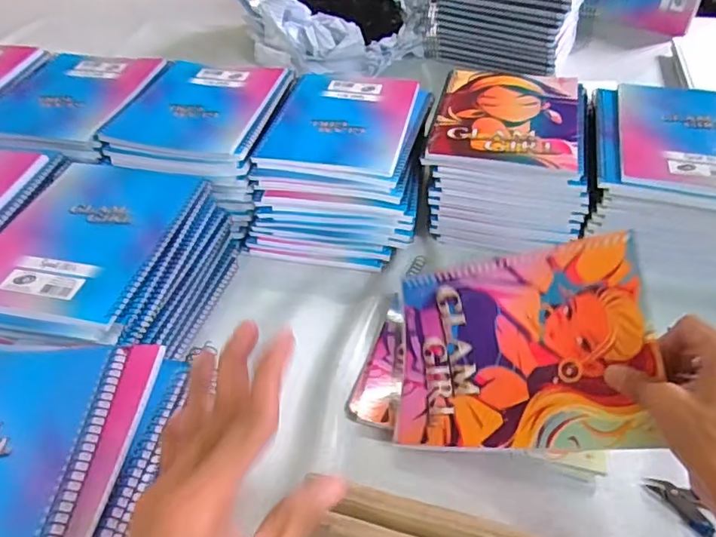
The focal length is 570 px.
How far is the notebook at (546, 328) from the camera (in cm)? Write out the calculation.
Opposite edges: (403, 351), (659, 350)
Real span ≈ 19.4 cm
Span in pixels = √((659 - 403)² + (351 - 350)²) = 256 px
Distance = focal length · real span / span in pixels = 570 · 19.4 / 256 = 43.2 cm
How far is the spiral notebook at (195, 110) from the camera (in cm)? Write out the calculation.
Opposite edges: (98, 137), (291, 76)
Real span ≈ 23.2 cm
Span in pixels = √((291 - 98)² + (137 - 76)²) = 202 px
Distance = focal length · real span / span in pixels = 570 · 23.2 / 202 = 65.5 cm
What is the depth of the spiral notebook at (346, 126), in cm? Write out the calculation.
Opposite edges: (265, 132), (403, 144)
Real span ≈ 15.6 cm
Span in pixels = √((403 - 265)² + (144 - 132)²) = 139 px
Distance = focal length · real span / span in pixels = 570 · 15.6 / 139 = 64.0 cm
